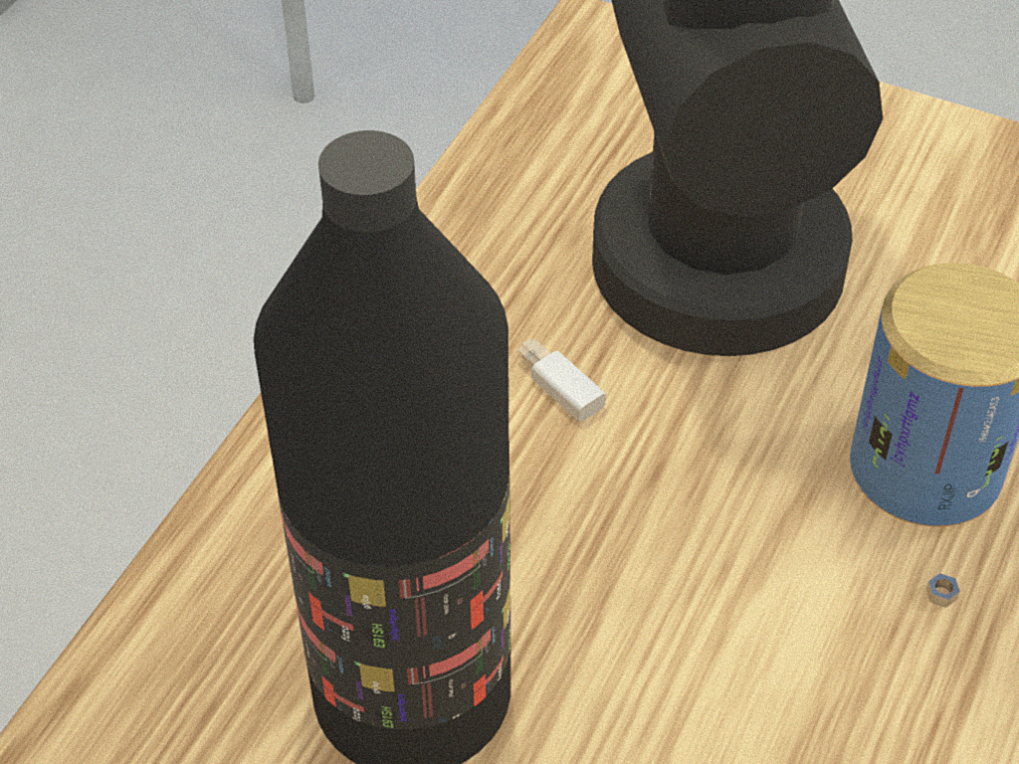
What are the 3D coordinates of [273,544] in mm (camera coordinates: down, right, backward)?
(77, -112, -844)

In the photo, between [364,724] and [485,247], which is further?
[485,247]

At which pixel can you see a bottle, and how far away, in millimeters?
(392, 467), 603 millimeters

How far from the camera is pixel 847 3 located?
2.451 m

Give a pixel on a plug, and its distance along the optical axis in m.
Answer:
(562, 380), 0.895 m

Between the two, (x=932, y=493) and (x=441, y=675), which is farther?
(x=932, y=493)

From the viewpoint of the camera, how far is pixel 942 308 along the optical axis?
0.791m

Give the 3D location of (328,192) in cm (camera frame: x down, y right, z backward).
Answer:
(-5.9, -5.6, -55.4)

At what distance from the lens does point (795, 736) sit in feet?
2.544

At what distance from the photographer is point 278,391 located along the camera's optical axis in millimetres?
598

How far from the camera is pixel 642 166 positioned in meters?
0.965

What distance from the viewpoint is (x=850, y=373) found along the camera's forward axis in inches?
35.94

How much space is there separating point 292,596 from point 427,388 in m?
0.267

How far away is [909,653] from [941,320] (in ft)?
0.492

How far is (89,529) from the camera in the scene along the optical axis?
1869 millimetres

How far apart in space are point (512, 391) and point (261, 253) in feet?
4.190

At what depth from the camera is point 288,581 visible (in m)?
0.830

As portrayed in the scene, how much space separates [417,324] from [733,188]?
0.304m

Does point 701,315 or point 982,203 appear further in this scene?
point 982,203
